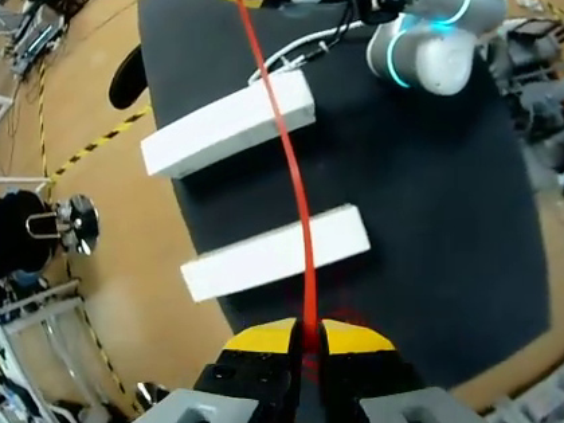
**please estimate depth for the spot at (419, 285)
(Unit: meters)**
From the lens, the spot at (419, 285) is about 0.475 meters away.

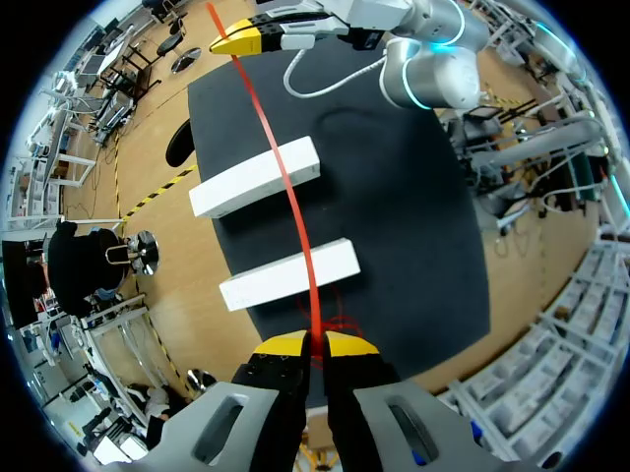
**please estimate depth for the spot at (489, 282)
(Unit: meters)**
From the lens, the spot at (489, 282) is about 1.249 meters away.

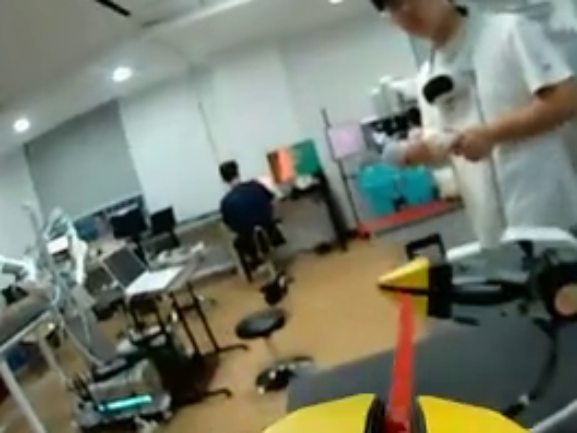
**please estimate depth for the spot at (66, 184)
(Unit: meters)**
From the lens, the spot at (66, 184) is about 6.041 meters away.

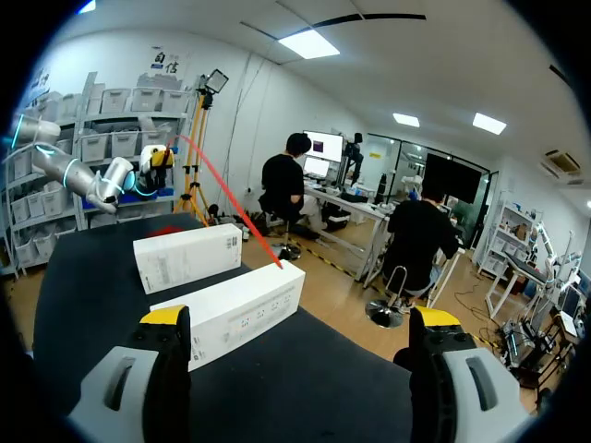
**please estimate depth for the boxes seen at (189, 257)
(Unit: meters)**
From the lens, the boxes seen at (189, 257) is about 0.389 meters away.

